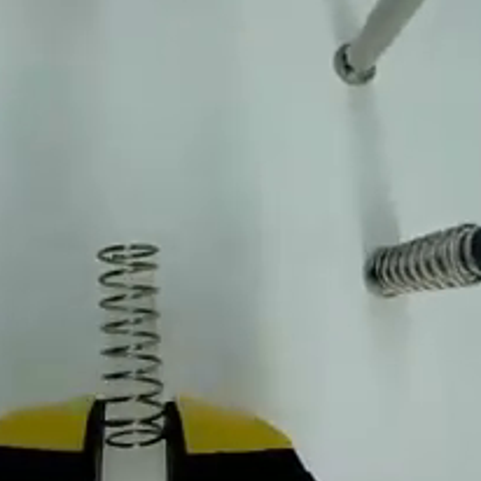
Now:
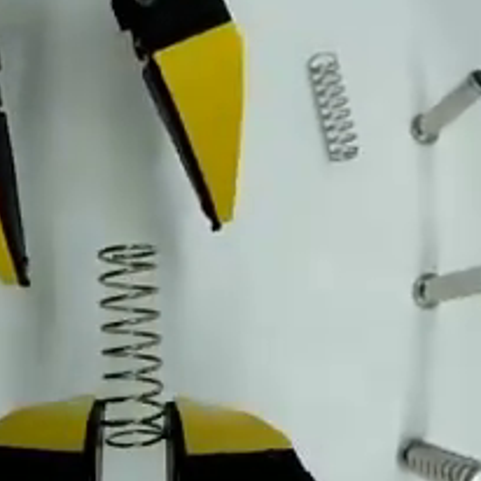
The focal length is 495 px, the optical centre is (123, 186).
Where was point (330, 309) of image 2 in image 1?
[230, 87]
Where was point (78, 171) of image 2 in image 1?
out of view
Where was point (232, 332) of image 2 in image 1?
[109, 124]
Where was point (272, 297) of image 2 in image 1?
[153, 80]
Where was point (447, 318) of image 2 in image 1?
[389, 95]
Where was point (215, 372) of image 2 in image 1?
[95, 173]
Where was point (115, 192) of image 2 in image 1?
out of view
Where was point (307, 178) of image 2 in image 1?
out of view
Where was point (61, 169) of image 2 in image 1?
out of view
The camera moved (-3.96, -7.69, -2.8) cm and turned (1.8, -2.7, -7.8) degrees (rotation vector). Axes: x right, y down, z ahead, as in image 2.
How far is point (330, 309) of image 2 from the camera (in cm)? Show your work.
Match in image 1: (230, 87)
Lens distortion: too large to triangulate
Depth by eye ~ 19.7 cm
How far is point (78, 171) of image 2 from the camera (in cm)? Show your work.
Match in image 1: out of view, so can't triangulate
Depth by eye ~ 22.2 cm
